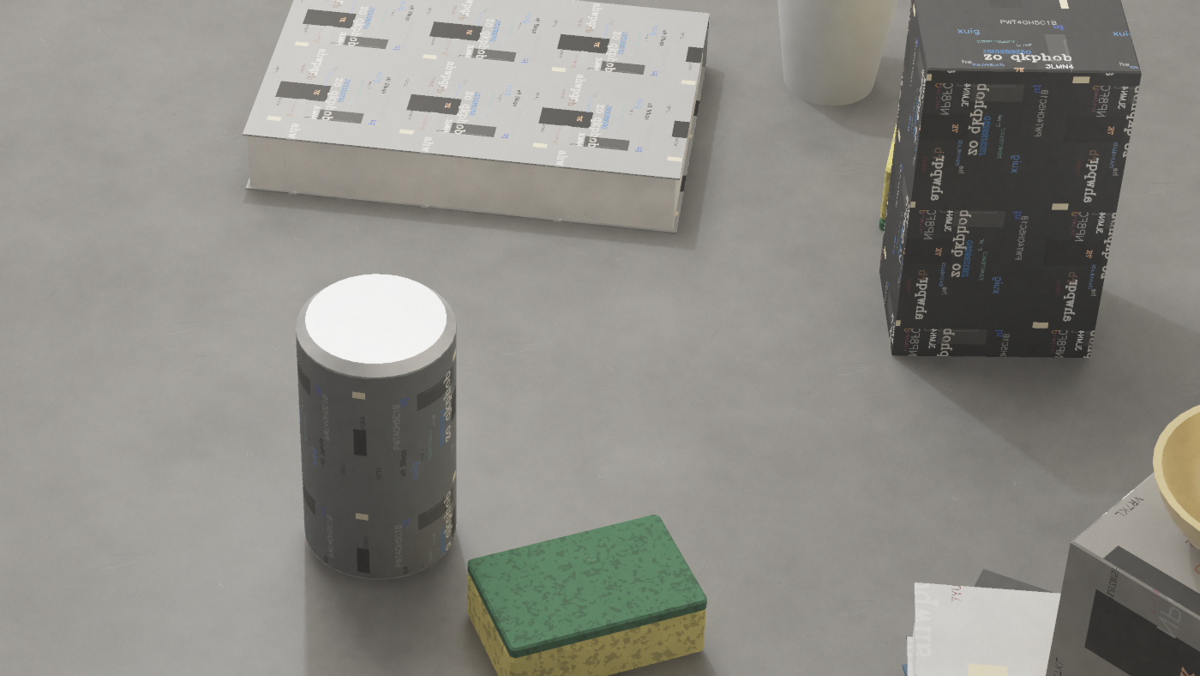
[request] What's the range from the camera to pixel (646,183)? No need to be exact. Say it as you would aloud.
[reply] one hundred forty-three centimetres
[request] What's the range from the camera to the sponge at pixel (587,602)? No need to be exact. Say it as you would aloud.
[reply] one hundred twenty centimetres
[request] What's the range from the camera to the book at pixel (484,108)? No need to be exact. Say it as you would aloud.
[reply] one hundred forty-seven centimetres
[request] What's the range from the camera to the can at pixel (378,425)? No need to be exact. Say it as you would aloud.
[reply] one hundred nineteen centimetres
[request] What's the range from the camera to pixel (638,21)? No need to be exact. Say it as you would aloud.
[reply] one hundred fifty-three centimetres
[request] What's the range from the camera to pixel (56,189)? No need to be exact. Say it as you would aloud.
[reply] one hundred forty-six centimetres
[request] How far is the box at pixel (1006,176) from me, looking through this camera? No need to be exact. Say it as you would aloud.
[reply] one hundred thirty-one centimetres
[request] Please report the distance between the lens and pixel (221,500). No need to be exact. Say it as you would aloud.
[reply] one hundred twenty-nine centimetres
